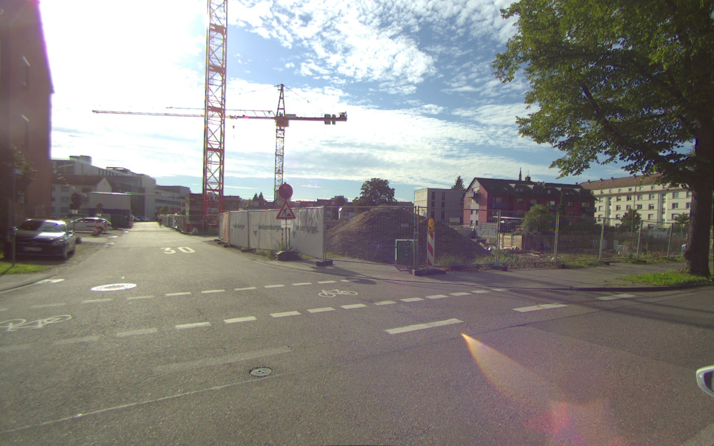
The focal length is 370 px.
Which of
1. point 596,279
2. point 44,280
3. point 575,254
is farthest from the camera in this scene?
point 575,254

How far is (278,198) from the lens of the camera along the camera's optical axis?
15.3m

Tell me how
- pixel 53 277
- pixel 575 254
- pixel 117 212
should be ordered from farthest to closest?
pixel 117 212
pixel 575 254
pixel 53 277

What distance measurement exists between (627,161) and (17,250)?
2257cm

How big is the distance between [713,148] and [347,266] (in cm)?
1375

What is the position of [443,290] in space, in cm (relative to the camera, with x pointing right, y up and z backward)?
(195, -146, -852)

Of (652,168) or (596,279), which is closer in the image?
(596,279)

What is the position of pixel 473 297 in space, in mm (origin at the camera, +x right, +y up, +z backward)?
(2396, -1455, -7713)

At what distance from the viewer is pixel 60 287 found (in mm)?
8188

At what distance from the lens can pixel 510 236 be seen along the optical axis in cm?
7225

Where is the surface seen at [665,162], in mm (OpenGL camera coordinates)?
(10977, 2171, -13125)

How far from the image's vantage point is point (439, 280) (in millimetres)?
9944

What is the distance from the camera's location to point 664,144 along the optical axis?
42.5 ft

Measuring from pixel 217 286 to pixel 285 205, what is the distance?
666cm

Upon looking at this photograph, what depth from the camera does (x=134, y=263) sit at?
12347 mm

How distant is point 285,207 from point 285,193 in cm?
56

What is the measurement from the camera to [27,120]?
19.1 m

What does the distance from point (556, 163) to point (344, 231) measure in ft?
35.5

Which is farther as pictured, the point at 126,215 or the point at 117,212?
the point at 126,215

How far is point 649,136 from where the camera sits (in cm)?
1550

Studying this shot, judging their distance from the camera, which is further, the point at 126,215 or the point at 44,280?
the point at 126,215

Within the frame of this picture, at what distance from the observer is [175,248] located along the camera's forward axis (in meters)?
18.1

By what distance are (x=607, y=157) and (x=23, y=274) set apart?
20.2 m
